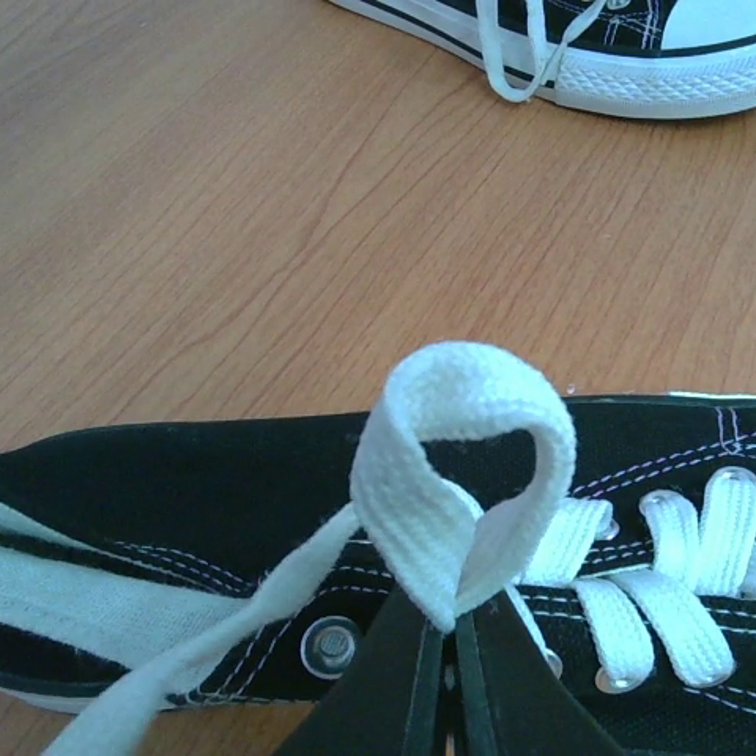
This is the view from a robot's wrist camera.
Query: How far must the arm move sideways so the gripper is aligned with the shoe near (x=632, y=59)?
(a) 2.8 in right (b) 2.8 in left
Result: a
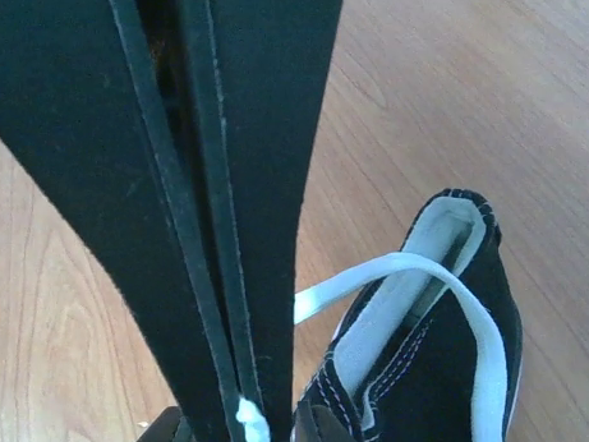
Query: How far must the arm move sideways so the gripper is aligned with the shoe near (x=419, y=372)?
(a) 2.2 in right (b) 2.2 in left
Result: a
